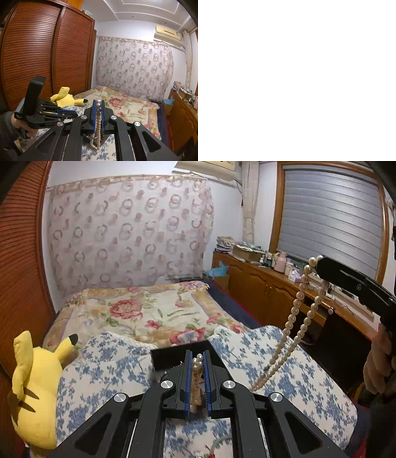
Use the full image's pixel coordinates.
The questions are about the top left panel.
The slatted wardrobe at 43,55 has a depth from the camera of 68 cm.
Of the two, the surface at 88,96 and the surface at 130,91, the one nearest the camera is the surface at 88,96.
The depth of the surface at 68,69 is 104 cm.
The z-distance from the camera to the surface at 115,96 is 137 cm.
distance from the slatted wardrobe at 43,55 to the surface at 61,64 is roughly 28 cm
For the surface at 86,56 versus the surface at 139,31, the deeper object is the surface at 139,31.
